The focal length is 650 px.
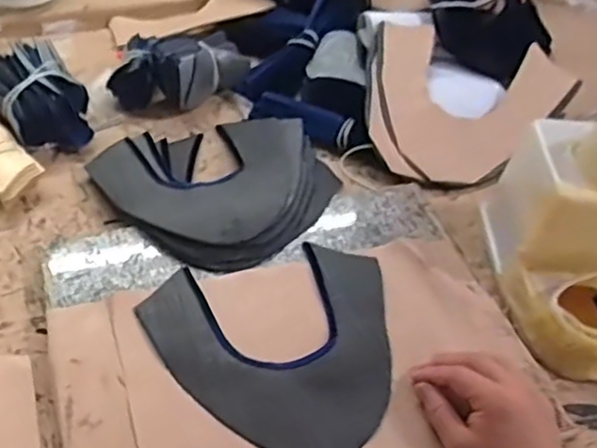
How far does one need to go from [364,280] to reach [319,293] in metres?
0.045

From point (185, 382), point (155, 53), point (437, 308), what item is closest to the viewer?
point (185, 382)

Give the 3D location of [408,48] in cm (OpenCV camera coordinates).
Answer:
(11.5, -19.2, 80.5)

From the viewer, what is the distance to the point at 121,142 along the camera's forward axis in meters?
0.721

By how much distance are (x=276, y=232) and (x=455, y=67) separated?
364mm

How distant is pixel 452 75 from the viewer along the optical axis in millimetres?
869

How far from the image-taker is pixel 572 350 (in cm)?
58.8

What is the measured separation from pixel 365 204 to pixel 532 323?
0.645 ft

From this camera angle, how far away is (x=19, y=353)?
53.5 centimetres

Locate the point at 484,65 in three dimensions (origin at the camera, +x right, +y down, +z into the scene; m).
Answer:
(0.213, -0.184, 0.874)

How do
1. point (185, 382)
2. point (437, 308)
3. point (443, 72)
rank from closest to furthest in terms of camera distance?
point (185, 382) < point (437, 308) < point (443, 72)

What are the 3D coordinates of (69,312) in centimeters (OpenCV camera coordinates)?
(-20.5, 7.8, 55.2)

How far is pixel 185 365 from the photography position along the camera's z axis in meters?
0.525

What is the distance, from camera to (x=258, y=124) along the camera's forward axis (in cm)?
78.0

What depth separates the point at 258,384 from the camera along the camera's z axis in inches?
20.52

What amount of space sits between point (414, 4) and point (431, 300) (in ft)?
1.432

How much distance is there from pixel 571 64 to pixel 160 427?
939mm

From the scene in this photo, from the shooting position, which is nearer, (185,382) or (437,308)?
(185,382)

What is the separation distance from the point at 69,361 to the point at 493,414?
332 mm

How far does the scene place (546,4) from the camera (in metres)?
1.119

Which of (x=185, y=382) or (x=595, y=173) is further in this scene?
(x=595, y=173)

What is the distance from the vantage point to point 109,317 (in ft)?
1.811

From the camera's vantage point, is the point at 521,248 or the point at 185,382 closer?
the point at 185,382
